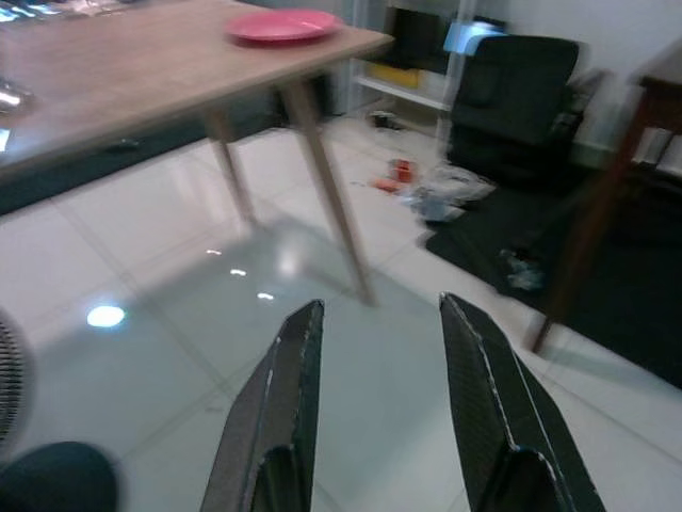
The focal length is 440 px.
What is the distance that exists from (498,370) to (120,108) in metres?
0.57

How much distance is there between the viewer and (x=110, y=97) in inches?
21.52

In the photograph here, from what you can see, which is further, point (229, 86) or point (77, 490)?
point (77, 490)

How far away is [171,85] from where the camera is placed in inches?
22.79

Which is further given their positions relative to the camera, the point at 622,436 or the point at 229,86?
the point at 622,436

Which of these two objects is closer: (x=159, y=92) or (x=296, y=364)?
(x=296, y=364)

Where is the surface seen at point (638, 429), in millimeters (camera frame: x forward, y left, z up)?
(899, -613, -361)

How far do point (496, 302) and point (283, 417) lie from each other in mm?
1163

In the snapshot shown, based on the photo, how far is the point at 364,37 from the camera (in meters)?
0.76

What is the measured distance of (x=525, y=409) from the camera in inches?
2.77

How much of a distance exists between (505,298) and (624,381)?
1.059 feet

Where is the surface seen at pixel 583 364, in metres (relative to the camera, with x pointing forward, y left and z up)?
(1.019, -0.563, -0.256)

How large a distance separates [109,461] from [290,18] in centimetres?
92.0

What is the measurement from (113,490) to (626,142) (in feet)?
3.61

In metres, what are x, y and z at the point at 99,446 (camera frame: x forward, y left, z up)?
(0.856, 0.484, -0.378)

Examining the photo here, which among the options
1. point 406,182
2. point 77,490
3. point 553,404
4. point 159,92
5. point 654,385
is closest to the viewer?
point 553,404

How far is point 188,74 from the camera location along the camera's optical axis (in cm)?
61.6

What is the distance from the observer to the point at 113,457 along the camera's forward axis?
843 millimetres

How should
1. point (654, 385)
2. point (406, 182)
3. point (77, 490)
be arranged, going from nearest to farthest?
point (77, 490), point (654, 385), point (406, 182)

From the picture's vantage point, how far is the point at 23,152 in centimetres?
44.3

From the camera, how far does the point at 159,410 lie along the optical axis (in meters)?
0.91

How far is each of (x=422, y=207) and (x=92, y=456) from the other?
3.541 feet

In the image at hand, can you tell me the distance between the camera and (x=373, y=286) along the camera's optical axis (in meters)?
1.19
